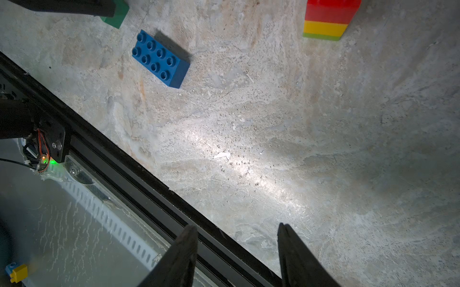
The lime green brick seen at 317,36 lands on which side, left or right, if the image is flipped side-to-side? left
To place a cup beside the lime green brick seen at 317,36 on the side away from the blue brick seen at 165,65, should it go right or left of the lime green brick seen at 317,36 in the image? right
